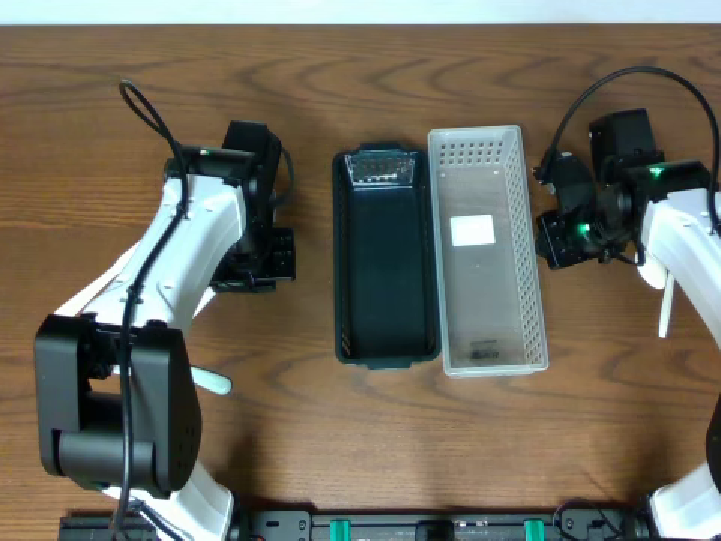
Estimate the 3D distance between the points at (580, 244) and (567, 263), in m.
0.027
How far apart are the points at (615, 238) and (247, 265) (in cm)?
38.8
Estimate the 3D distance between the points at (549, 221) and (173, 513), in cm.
48.1
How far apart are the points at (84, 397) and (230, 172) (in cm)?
22.1
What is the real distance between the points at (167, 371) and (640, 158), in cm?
48.3
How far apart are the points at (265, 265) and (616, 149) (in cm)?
38.8
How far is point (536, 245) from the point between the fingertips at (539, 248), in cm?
1.1
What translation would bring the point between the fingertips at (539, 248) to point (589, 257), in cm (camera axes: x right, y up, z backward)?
3.6, -1.3, 9.5
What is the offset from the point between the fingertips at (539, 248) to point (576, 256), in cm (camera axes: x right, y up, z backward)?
1.9, -1.2, 10.1
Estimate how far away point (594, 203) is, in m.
0.734
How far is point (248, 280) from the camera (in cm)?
76.2
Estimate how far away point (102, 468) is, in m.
0.465
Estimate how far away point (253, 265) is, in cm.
74.0
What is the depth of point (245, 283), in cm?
76.7
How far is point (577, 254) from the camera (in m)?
0.773
